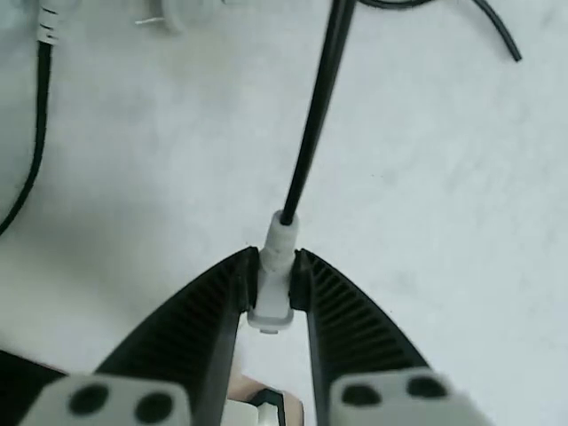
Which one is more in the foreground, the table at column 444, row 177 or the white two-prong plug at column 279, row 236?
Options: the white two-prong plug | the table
the white two-prong plug
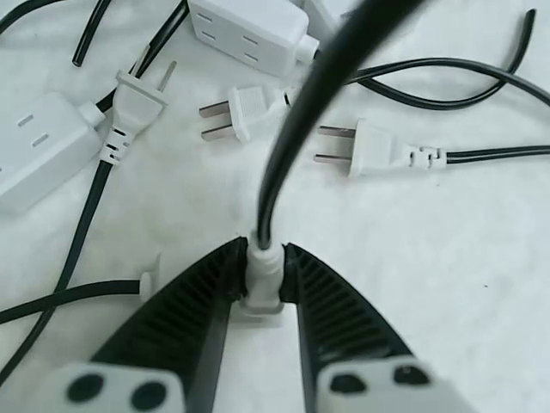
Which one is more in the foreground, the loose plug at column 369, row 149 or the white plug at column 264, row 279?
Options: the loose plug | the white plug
the white plug
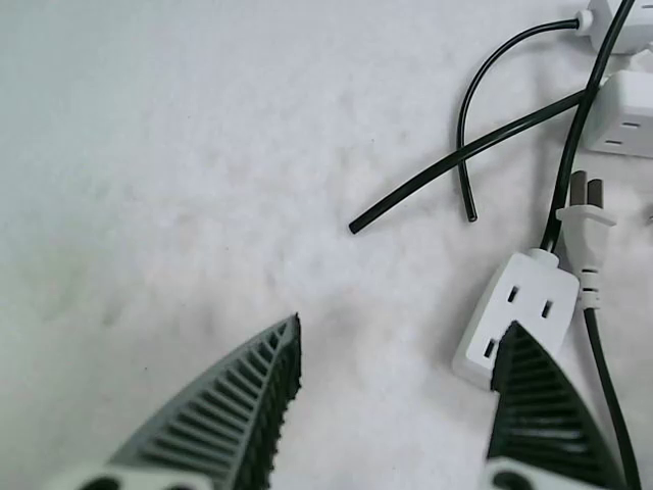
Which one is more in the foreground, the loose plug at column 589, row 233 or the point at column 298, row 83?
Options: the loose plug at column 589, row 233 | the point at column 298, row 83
the loose plug at column 589, row 233
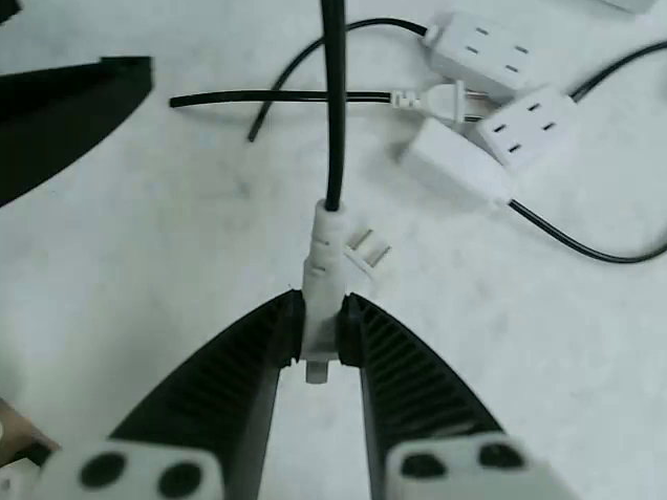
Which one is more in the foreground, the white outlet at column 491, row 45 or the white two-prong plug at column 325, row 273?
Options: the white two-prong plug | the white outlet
the white two-prong plug
